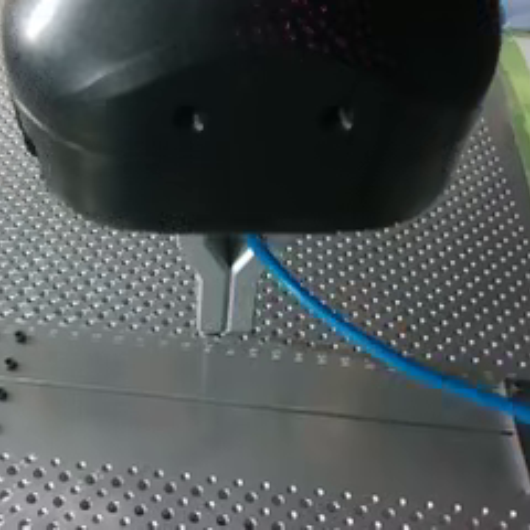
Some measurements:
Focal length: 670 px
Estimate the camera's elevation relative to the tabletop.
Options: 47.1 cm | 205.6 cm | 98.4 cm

47.1 cm

